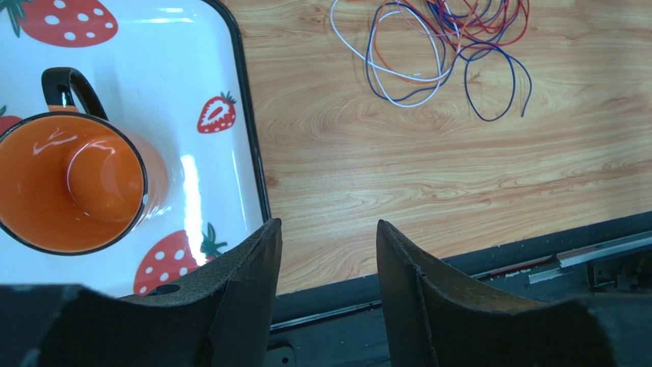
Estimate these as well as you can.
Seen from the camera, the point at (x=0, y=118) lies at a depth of 260 millimeters.
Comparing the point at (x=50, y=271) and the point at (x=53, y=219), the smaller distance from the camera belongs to the point at (x=53, y=219).
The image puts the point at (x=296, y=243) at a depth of 337 millimeters.
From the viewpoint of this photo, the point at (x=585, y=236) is 463 millimeters away.
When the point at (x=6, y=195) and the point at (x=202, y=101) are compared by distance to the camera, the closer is the point at (x=6, y=195).
